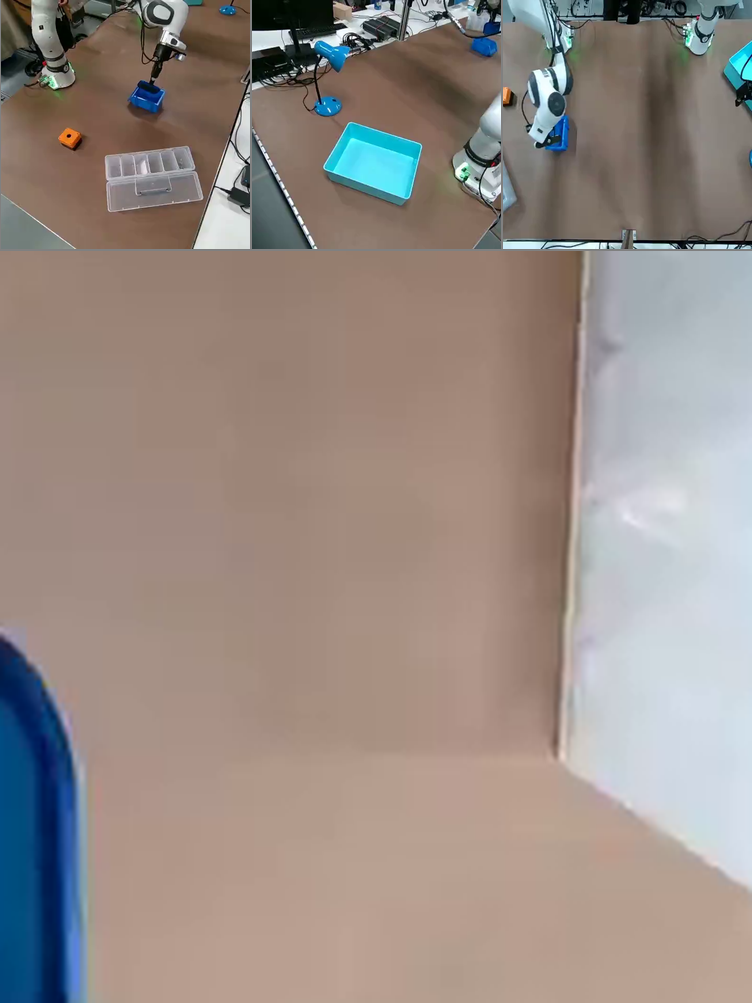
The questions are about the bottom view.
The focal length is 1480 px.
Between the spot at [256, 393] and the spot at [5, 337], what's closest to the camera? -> The spot at [5, 337].
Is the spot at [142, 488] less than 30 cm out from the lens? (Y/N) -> N.
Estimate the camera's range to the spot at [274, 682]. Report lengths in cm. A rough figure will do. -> 44 cm.
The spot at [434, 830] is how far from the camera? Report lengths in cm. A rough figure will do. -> 53 cm.
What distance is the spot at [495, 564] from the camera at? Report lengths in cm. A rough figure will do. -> 49 cm.
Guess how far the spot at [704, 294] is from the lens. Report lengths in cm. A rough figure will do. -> 43 cm.
